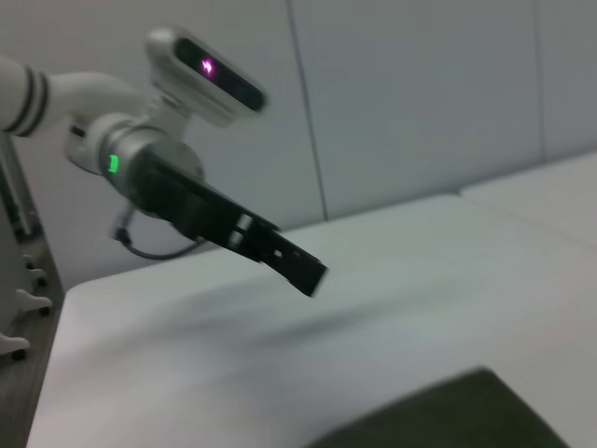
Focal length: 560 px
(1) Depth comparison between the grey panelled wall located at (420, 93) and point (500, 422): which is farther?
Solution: grey panelled wall located at (420, 93)
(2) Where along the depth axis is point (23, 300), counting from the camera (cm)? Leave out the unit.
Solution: 271.3
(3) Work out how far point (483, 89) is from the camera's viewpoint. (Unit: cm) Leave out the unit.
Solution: 89.8
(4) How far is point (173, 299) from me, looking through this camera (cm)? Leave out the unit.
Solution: 67.9
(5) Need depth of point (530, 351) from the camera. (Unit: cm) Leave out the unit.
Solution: 46.8
